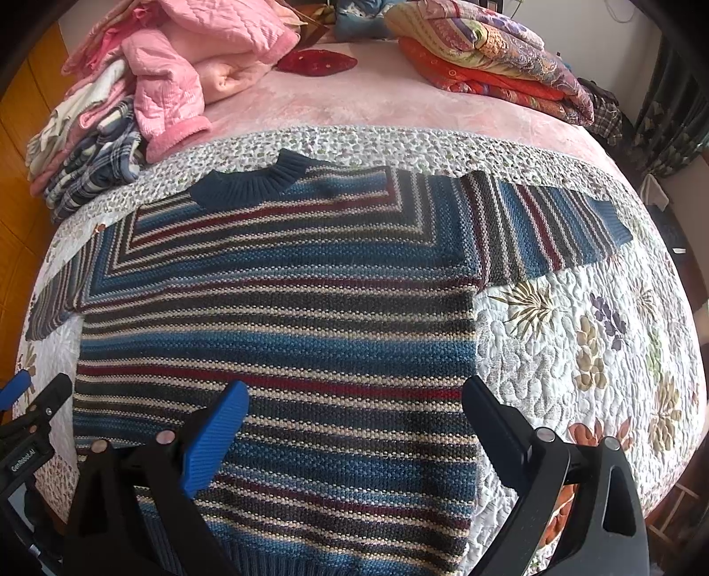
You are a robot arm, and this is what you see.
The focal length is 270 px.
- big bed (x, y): [363, 106]
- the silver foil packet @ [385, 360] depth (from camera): Silver foil packet not found
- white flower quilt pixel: [576, 336]
